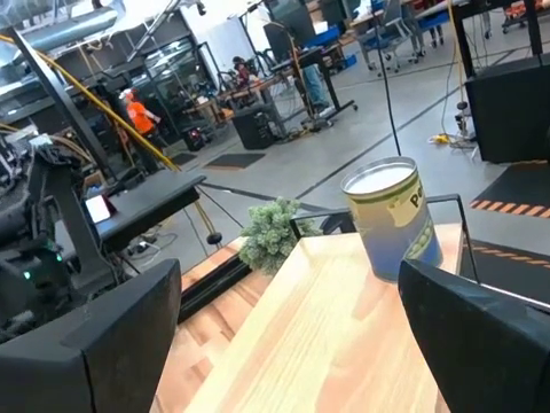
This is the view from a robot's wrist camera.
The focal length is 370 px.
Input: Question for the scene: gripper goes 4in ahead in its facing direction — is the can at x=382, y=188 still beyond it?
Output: Yep.
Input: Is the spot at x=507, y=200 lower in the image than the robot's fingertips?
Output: Nope.
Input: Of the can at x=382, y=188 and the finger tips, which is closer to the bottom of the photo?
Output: The finger tips.
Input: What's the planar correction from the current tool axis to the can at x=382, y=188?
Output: Right: 0.089m, down: 0.035m.
